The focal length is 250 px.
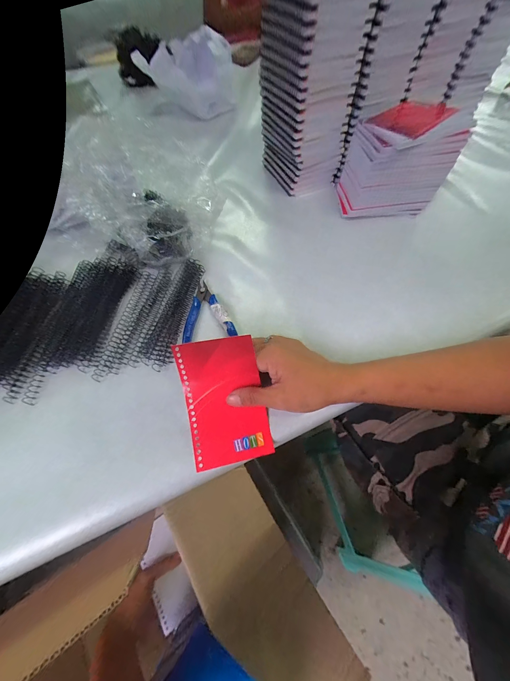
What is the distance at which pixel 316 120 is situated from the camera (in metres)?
0.37

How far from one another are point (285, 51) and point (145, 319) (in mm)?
396

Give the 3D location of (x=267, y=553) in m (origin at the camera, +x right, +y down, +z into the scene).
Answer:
(0.017, 0.302, 0.359)

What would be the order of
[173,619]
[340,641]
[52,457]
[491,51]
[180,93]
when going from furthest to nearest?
[180,93], [491,51], [173,619], [340,641], [52,457]

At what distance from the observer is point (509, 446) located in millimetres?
316

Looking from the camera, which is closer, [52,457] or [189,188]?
[52,457]

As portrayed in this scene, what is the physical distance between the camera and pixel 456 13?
334 mm

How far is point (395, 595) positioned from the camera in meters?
0.79

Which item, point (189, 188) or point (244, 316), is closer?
point (244, 316)

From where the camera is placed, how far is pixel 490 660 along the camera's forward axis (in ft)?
0.49

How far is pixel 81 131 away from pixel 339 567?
1.50 meters

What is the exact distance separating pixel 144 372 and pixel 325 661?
1.329ft

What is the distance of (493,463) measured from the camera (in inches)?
12.42

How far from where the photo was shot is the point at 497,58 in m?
0.41

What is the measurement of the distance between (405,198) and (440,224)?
9.3 centimetres

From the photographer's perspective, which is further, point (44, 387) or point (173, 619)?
point (173, 619)

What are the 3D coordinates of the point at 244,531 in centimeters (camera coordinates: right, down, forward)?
(-1.5, 27.8, 36.9)

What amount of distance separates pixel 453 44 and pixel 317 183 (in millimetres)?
242

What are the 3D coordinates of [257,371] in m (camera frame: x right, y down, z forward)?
(0.003, 0.031, 0.256)

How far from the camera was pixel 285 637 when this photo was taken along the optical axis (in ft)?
0.99

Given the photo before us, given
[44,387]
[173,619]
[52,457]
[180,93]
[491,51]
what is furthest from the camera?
[180,93]

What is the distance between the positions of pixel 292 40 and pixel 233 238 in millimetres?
242

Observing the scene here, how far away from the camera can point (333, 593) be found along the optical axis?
0.78 m
